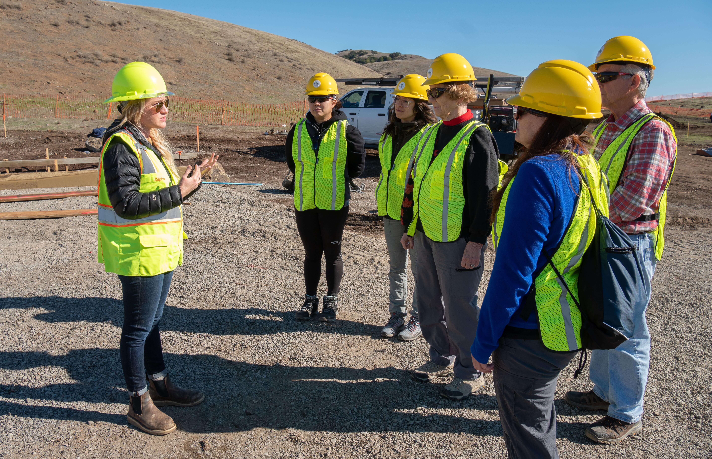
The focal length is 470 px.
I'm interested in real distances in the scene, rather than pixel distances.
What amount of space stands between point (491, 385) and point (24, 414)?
3112 mm

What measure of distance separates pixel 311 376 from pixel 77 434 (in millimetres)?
1505

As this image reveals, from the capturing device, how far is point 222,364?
3.61 metres

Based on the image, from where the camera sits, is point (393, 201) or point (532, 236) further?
point (393, 201)

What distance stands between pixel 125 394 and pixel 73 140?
16.3 metres

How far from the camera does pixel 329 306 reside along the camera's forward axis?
4.32 meters

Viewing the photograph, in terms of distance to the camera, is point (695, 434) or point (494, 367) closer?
point (494, 367)

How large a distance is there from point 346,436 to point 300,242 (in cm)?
406

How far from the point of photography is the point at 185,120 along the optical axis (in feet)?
87.2

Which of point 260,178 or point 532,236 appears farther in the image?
point 260,178

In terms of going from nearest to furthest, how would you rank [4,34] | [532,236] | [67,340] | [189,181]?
[532,236]
[189,181]
[67,340]
[4,34]

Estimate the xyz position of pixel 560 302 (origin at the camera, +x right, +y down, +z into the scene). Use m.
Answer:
(0.75, 0.27, 1.70)

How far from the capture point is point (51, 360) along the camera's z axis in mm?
3568

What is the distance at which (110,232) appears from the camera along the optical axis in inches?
101

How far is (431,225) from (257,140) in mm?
17209

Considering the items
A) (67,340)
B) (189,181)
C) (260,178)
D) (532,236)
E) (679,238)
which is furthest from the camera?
(260,178)

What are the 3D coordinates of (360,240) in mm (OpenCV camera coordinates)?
(73, 156, 6938)

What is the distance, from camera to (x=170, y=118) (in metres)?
26.7

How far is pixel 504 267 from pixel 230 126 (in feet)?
83.7

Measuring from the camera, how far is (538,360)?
174cm

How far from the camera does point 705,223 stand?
326 inches

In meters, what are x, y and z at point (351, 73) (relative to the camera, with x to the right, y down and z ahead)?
(-0.67, -21.70, 65.12)

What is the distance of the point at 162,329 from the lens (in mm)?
4094
